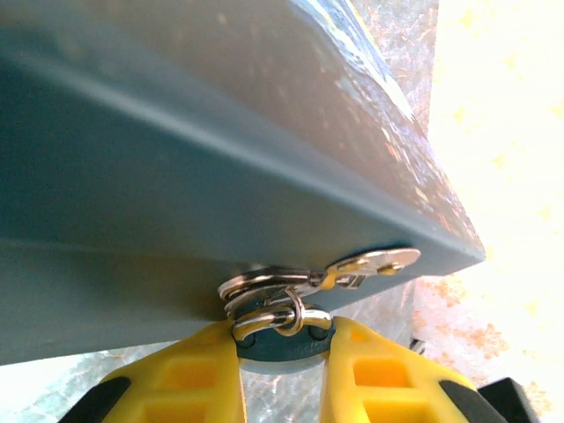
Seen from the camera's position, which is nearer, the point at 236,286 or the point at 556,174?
the point at 236,286

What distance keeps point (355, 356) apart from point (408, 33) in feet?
1.356

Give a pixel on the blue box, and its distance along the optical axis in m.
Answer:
(176,159), 0.035 m

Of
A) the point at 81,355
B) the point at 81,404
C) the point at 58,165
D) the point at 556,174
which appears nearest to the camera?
the point at 58,165

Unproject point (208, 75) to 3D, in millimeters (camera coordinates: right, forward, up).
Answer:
(-7, 37, 15)

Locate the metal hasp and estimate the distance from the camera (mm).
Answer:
[369, 262], 72 mm

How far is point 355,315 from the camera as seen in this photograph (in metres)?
0.360

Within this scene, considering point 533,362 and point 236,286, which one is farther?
point 533,362

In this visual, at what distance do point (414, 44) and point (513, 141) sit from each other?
0.222 m

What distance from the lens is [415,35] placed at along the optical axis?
406 mm

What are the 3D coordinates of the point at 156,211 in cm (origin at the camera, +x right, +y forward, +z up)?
(-1.5, 4.2, 0.0)

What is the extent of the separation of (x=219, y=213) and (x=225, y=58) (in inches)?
0.75

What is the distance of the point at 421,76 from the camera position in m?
0.439

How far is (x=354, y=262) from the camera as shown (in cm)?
7.1

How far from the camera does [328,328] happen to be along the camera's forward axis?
82 millimetres

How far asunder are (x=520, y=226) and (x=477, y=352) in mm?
210

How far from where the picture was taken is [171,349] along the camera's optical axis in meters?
0.075

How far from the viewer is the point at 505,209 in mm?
508

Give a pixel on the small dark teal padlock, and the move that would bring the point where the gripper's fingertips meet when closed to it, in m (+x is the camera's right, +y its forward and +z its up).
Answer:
[280,343], offset (0.000, -0.014, 0.005)

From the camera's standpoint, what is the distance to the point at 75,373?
144 mm
